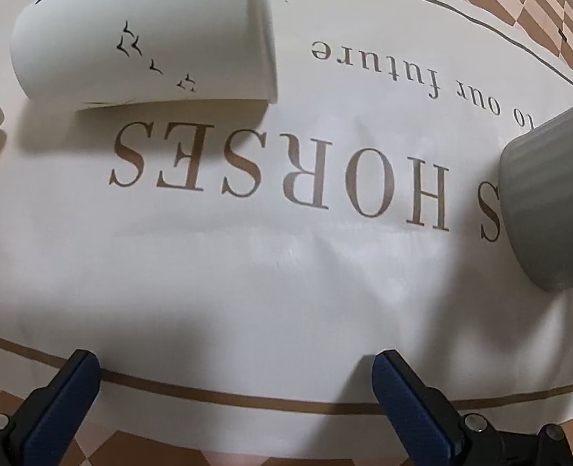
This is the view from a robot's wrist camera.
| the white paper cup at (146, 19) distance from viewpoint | 0.07 metres |
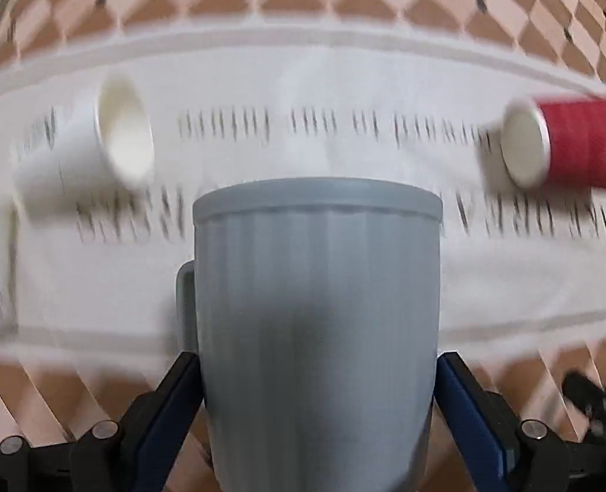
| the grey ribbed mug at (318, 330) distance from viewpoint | 0.08 metres |
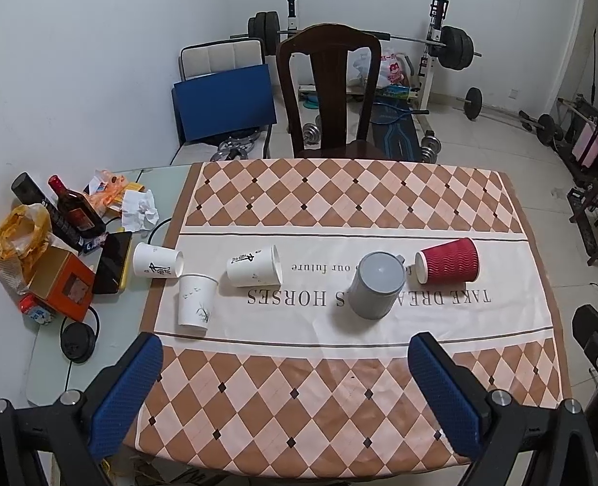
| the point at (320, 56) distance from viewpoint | 1.01 metres |
